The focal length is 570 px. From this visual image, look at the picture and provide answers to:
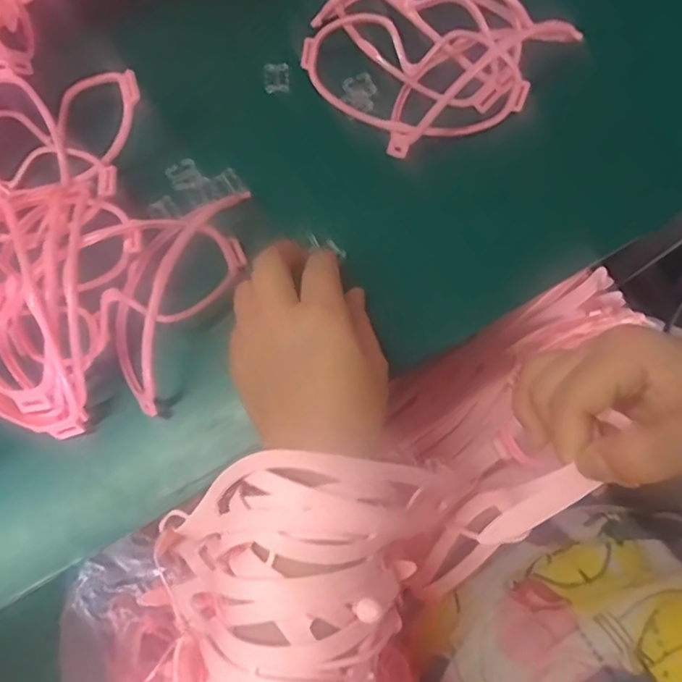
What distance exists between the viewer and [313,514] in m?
0.253

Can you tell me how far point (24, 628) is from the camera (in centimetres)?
101.0

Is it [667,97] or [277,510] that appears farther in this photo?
[667,97]

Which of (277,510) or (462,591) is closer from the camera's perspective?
(277,510)

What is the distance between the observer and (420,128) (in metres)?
0.351

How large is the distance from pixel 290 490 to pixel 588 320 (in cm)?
32.8

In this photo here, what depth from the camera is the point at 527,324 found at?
1.536 feet

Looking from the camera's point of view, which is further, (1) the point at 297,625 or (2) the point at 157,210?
(2) the point at 157,210

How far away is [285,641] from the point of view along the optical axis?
24.7 centimetres

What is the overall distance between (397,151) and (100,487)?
10.45 inches

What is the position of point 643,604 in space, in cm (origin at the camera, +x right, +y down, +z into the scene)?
(14.9, 13.0, 28.2)

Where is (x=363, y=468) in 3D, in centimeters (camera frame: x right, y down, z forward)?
(1.1, 6.0, 27.0)

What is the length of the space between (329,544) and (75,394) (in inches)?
6.27

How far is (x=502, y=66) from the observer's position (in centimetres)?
35.2

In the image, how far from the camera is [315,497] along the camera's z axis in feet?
0.835

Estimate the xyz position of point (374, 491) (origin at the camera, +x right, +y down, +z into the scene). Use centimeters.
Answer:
(1.6, 7.1, 26.9)

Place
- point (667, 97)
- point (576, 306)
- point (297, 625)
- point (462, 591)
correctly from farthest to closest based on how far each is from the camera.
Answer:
1. point (667, 97)
2. point (576, 306)
3. point (462, 591)
4. point (297, 625)

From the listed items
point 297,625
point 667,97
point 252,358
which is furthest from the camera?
point 667,97

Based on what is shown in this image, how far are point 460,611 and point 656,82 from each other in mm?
588

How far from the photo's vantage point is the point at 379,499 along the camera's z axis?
270 mm

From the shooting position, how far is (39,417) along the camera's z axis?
316 mm

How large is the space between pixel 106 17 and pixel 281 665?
393mm
